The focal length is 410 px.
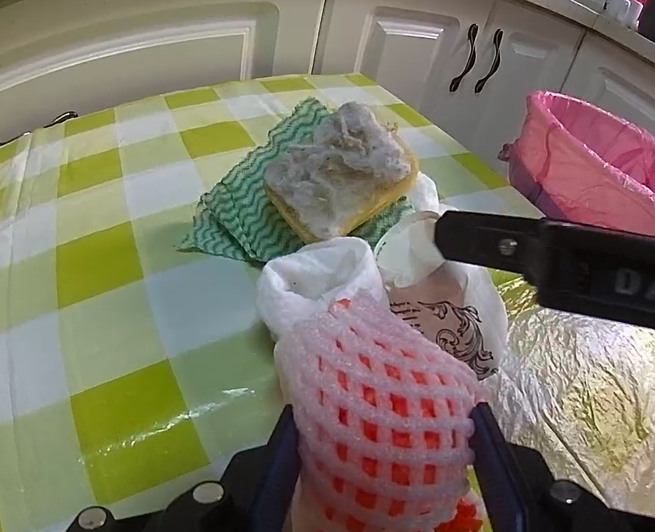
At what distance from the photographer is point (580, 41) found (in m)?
0.668

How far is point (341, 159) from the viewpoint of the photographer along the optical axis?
0.586 ft

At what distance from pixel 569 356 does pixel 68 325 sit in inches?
11.63

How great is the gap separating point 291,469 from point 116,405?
0.379 feet

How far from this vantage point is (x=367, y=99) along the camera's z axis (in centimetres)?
44.7

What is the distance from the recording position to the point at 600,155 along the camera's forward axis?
43.6cm

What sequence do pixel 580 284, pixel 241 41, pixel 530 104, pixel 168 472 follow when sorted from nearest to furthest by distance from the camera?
pixel 580 284 → pixel 168 472 → pixel 530 104 → pixel 241 41

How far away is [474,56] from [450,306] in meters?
0.603

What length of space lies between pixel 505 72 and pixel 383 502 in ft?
2.576

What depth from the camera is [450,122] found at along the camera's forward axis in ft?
2.324

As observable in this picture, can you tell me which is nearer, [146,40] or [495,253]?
[495,253]

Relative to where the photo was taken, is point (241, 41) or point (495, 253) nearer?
point (495, 253)

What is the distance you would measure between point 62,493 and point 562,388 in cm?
26.6

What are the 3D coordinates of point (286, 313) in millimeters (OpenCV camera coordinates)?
(-16, 18, 161)

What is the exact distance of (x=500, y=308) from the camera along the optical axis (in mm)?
187

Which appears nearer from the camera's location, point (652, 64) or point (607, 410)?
point (607, 410)

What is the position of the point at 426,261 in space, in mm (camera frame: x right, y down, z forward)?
(42, -2, 172)

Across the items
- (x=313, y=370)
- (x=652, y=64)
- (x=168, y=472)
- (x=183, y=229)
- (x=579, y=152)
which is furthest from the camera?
(x=652, y=64)

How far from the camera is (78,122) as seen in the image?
1.176ft

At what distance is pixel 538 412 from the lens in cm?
18.7

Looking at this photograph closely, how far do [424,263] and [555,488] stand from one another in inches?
4.62

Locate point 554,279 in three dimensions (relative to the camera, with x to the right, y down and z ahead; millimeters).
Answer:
(53, 2, 86)

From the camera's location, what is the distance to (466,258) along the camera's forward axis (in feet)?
0.458
